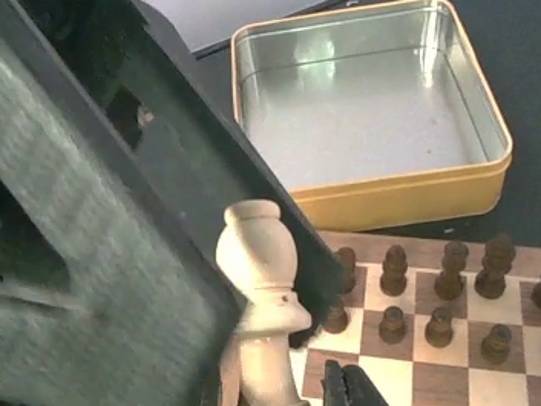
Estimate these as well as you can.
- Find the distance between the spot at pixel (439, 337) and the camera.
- ~0.345 meters
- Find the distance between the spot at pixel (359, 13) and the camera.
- ~0.500 meters
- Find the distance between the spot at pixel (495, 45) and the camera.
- ~0.533 meters
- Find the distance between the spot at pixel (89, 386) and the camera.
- ~0.061 meters
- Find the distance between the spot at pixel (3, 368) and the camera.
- ~0.062 meters
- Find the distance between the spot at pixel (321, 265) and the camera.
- ~0.100 meters
